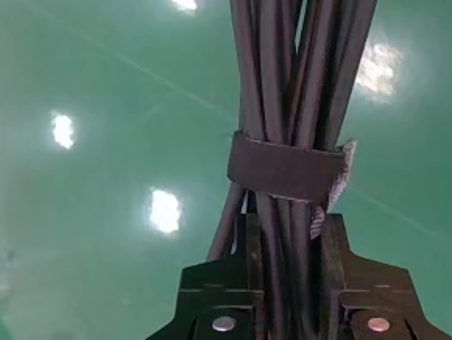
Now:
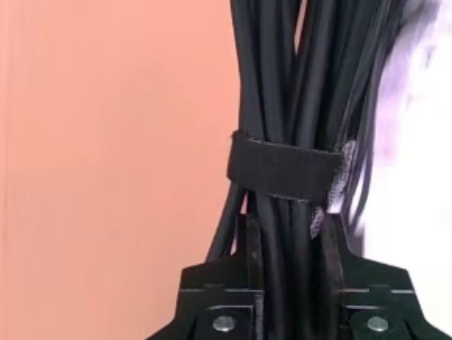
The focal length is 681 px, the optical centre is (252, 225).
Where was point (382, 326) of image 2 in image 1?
on the gripper
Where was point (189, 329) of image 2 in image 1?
on the gripper
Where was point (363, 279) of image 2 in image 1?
on the gripper
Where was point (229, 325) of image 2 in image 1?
on the gripper
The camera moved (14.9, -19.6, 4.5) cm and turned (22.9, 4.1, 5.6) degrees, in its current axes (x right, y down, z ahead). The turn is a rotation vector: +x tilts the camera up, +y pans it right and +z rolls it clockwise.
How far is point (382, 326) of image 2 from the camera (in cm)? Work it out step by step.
Same point in image 1: it moves with the camera, so can't triangulate
Depth: about 12.1 cm
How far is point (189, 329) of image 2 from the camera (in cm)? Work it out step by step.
Same point in image 1: it moves with the camera, so can't triangulate
Depth: about 12.4 cm
